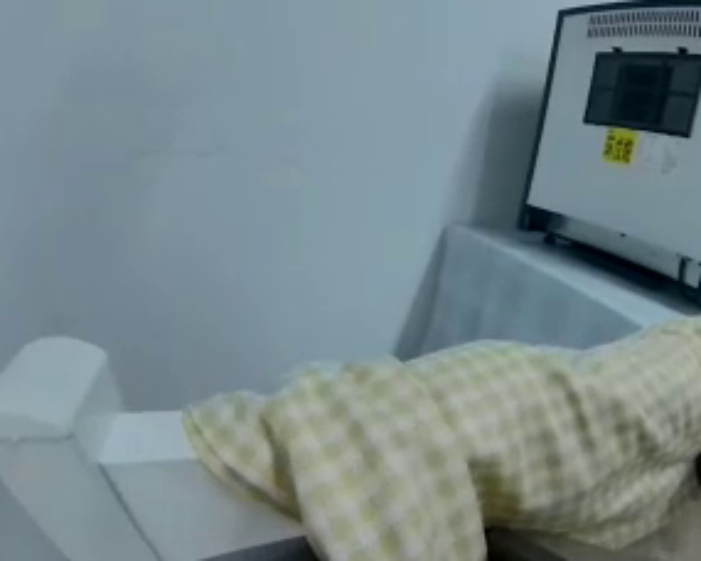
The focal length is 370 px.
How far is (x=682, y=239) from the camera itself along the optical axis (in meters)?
0.43

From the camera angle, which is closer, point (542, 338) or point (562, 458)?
point (562, 458)

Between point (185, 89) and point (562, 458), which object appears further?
point (185, 89)

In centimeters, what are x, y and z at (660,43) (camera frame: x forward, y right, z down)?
(43.4, 46.5, -41.0)

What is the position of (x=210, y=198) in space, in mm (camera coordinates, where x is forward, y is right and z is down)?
(771, -289, -173)

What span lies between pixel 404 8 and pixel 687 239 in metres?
0.69

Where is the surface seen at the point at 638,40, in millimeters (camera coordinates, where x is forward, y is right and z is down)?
(469, 450, -428)

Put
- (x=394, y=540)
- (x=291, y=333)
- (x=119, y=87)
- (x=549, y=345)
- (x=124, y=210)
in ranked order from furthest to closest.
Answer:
(x=291, y=333)
(x=124, y=210)
(x=119, y=87)
(x=549, y=345)
(x=394, y=540)

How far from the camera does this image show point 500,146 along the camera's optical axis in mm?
834

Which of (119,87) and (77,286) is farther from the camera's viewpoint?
(77,286)

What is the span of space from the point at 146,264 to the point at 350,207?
1.501 ft

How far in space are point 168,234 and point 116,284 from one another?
0.16 meters

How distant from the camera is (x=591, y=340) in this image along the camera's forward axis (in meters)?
0.44

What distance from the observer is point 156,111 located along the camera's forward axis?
0.69 meters

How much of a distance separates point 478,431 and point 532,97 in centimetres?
95.1

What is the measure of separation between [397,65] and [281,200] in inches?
14.54

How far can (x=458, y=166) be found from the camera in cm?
83.5

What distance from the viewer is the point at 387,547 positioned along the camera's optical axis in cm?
6.6

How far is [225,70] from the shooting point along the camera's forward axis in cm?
69.3

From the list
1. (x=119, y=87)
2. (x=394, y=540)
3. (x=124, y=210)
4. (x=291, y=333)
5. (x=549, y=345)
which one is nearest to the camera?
(x=394, y=540)

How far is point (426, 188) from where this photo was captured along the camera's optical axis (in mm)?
841

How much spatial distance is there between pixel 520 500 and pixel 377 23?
855 mm

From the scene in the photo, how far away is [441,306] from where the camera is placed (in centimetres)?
87.6
